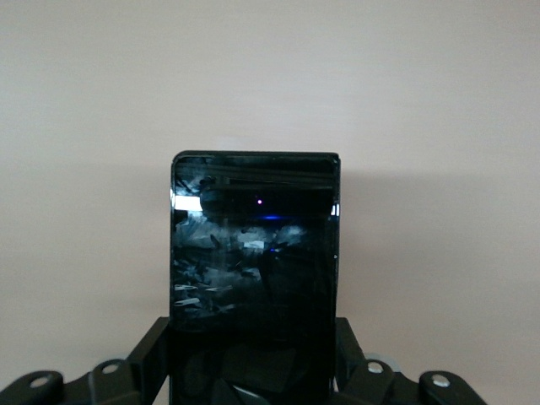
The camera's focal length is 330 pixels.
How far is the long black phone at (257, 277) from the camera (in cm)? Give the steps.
Physical size ≈ 6.7 cm
Edges: (171, 277), (337, 278)
Size in the image = sqrt((337 - 171)^2 + (278 - 277)^2) = 166 px
Distance = focal length * physical size / size in the image = 330 * 6.7 / 166 = 13.3 cm
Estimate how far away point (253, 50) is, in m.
0.225
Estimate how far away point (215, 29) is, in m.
0.224
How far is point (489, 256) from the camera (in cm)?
24.0
